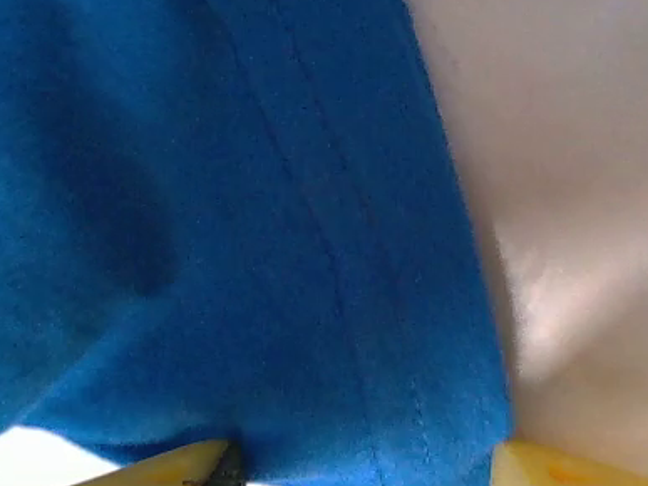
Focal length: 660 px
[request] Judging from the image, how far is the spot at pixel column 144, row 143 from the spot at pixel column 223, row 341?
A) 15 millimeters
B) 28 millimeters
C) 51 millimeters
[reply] B) 28 millimeters
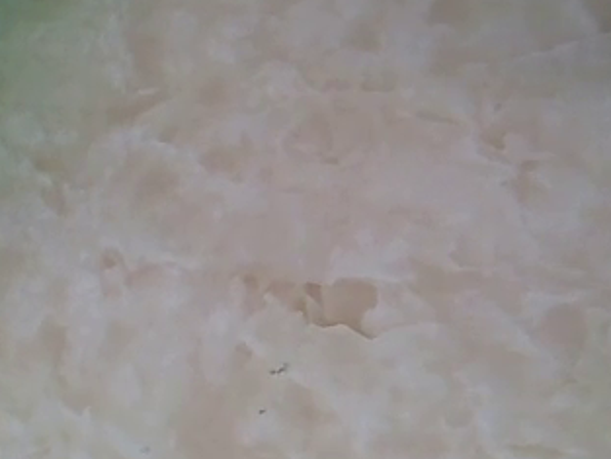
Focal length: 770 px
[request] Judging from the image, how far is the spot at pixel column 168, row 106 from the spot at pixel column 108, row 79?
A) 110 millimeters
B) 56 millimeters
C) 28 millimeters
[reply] B) 56 millimeters
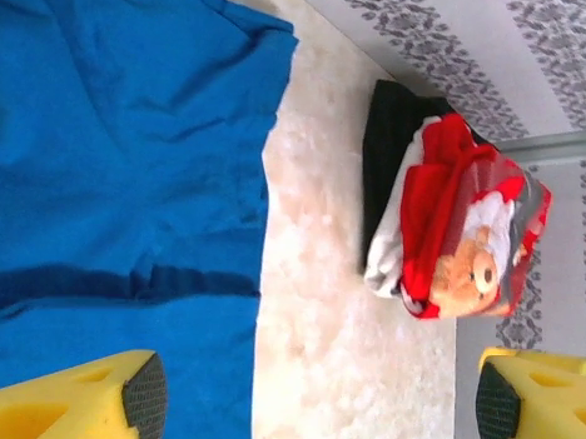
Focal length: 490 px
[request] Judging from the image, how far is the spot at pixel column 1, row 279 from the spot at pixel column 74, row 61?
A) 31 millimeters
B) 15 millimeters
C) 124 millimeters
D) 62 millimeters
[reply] C) 124 millimeters
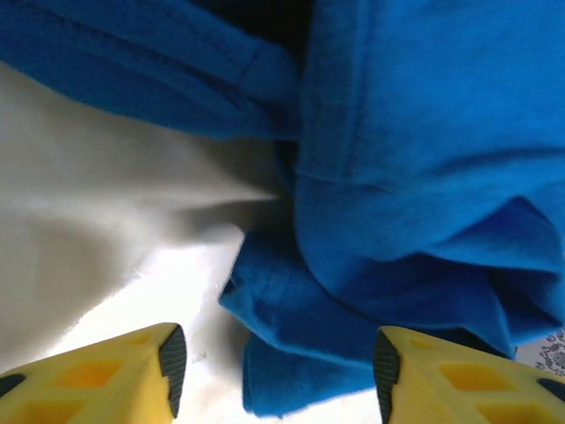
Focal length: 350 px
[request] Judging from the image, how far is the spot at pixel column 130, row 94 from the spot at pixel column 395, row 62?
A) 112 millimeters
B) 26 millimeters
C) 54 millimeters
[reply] C) 54 millimeters
